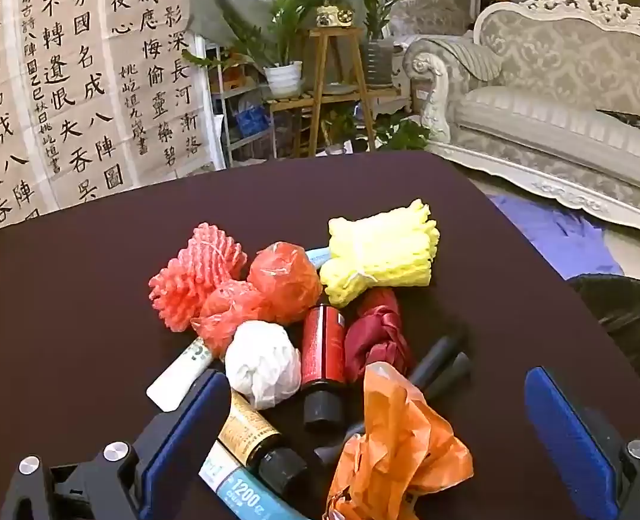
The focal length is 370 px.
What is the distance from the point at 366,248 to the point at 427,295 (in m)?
0.061

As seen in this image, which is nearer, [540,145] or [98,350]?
[98,350]

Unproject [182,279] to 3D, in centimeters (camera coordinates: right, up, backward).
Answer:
(-7.8, -1.1, -19.6)

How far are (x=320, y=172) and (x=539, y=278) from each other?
0.261 m

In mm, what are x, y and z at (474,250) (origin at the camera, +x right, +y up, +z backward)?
(121, 8, -269)

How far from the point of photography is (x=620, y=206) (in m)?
1.163

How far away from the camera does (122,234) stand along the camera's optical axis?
13.33 inches

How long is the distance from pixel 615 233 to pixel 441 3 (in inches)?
121.96

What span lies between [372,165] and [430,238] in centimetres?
22.9

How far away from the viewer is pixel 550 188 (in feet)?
4.541

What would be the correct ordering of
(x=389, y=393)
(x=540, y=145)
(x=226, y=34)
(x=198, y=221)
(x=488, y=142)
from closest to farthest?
(x=389, y=393) → (x=198, y=221) → (x=226, y=34) → (x=540, y=145) → (x=488, y=142)

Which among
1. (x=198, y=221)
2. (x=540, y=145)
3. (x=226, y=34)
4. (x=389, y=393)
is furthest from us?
(x=540, y=145)

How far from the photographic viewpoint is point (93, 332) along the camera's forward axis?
23.1cm

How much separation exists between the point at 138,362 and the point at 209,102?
121.7 centimetres

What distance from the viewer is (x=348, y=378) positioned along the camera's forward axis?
170 mm

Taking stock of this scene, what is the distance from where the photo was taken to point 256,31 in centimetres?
121.1

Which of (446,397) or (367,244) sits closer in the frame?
(446,397)

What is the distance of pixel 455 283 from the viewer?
24.2cm

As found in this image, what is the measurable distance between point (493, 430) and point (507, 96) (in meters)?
1.678

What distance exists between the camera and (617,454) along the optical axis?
5.0cm

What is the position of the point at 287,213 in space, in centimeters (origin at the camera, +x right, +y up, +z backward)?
(-3.0, 4.3, -33.6)

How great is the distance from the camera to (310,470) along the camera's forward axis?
14.7 cm

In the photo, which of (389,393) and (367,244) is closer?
(389,393)
